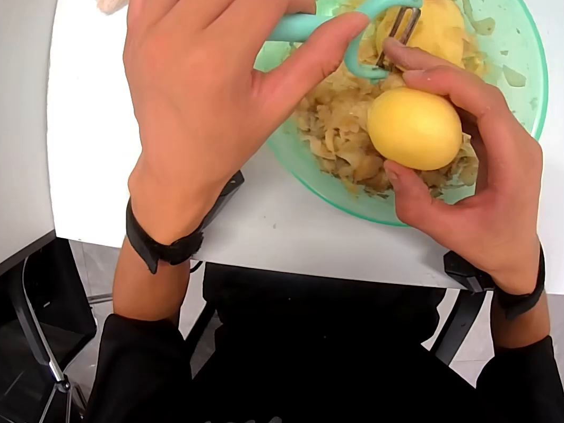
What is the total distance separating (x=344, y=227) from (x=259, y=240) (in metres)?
0.083

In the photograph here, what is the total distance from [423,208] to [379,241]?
5.82 inches

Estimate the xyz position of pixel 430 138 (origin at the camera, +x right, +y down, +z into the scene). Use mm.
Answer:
(74, -37, 149)

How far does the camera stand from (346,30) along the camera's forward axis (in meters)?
0.135

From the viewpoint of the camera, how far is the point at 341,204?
0.723 feet

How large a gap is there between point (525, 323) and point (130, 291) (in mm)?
397

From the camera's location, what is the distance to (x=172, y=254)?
221 millimetres

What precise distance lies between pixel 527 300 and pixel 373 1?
0.813ft

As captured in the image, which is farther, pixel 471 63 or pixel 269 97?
pixel 471 63

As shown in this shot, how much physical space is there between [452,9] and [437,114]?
0.132 meters

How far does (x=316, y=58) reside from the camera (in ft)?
0.467

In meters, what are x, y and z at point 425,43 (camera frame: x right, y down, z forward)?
(0.098, -0.117, 0.188)

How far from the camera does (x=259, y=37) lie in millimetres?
123

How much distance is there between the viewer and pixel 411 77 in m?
0.147

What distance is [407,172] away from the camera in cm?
16.5

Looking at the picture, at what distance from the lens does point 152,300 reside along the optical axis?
0.925 ft

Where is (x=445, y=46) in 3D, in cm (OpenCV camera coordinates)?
(11.5, -11.8, 18.7)

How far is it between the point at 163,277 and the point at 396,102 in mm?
231

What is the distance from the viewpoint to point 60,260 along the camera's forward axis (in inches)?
27.88
